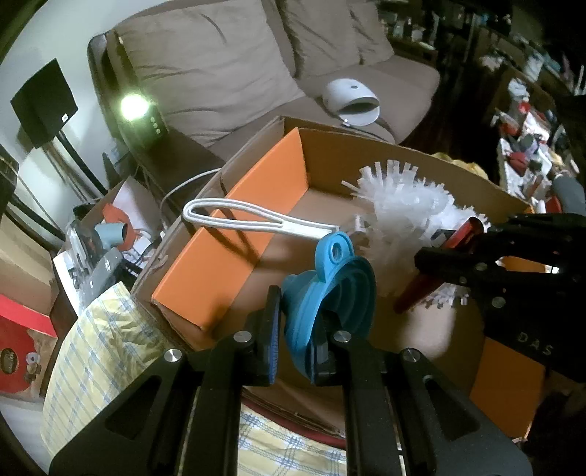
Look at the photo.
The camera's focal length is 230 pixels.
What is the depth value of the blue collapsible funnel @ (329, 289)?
approx. 3.7 inches
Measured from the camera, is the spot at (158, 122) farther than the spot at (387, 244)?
yep
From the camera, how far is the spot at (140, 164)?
approx. 13.8 inches
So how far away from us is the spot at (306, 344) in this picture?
approx. 3.1 inches
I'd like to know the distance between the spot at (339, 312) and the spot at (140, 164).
approx. 17.1 inches
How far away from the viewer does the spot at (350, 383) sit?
approx. 2.2 inches
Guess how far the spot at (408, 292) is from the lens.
approx. 5.8 inches
